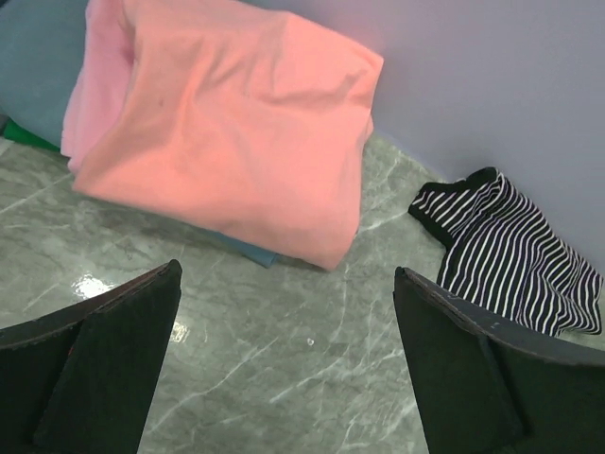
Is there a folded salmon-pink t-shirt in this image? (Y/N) Y
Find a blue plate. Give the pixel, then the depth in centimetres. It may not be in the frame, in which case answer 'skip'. skip
